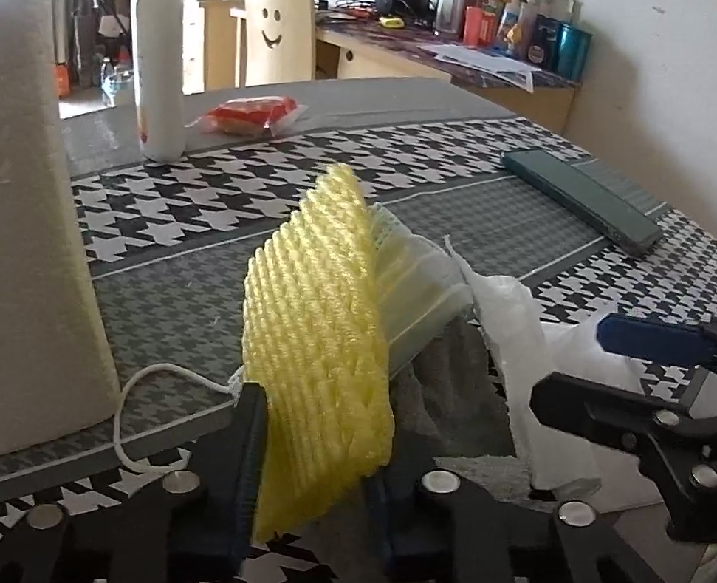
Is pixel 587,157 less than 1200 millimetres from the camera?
yes
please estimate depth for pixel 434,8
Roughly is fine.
1214 millimetres
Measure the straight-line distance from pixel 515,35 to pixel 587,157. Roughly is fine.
748 millimetres
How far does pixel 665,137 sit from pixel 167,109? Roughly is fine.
1152 millimetres
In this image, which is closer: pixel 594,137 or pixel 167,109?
pixel 167,109
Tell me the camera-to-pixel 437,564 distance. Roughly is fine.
67 millimetres
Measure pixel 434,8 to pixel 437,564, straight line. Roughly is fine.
1493 millimetres
